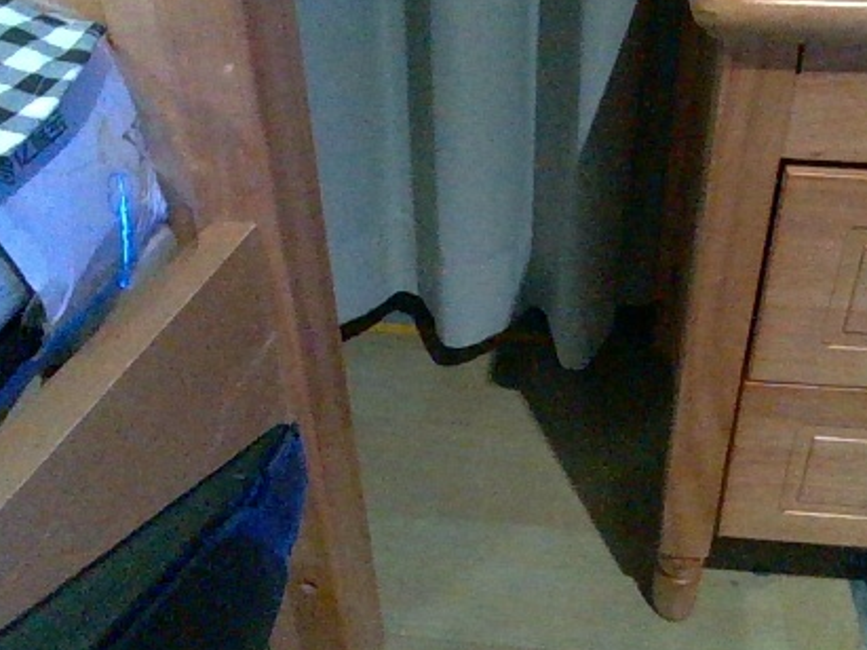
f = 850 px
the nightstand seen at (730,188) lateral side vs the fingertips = right
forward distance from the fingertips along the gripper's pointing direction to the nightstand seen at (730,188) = 0.331 metres
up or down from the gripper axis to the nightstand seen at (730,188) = down
